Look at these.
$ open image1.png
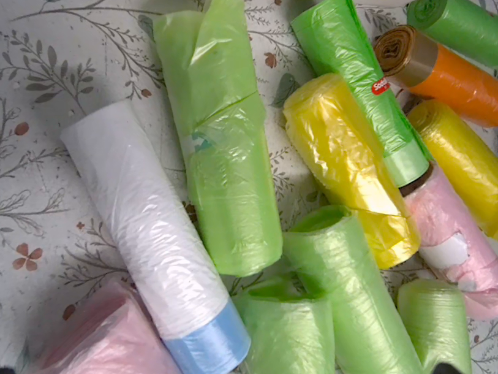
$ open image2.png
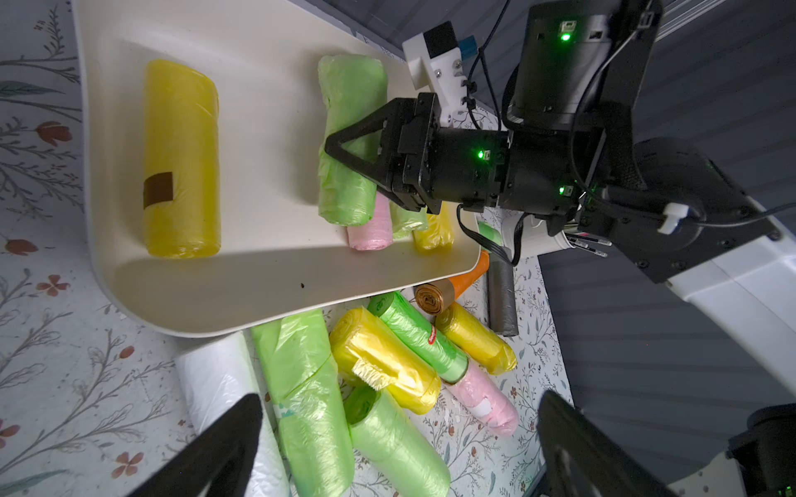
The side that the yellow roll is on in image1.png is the right.
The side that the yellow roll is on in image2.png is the left.
